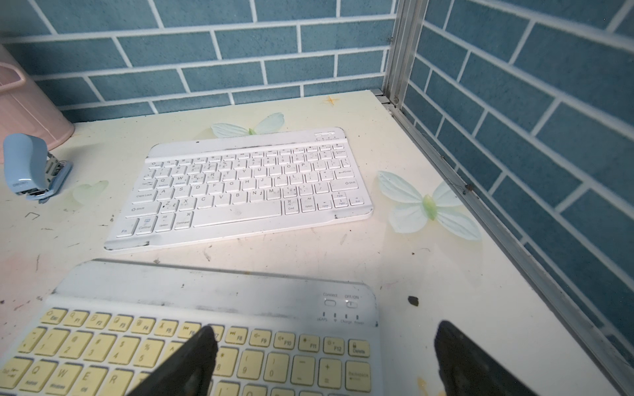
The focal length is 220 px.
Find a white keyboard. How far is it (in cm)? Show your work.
Pixel: (228, 187)
Edge pixels: (127, 200), (359, 170)
Apparent size = √((359 - 127)² + (200 - 170)²) = 234 px
Physical size ≈ 25.6 cm
Distance from the camera = focal length × physical size / apparent size = 220 × 25.6 / 234 = 24.1 cm
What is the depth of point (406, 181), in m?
0.257
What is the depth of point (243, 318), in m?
0.162
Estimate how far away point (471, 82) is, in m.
0.297
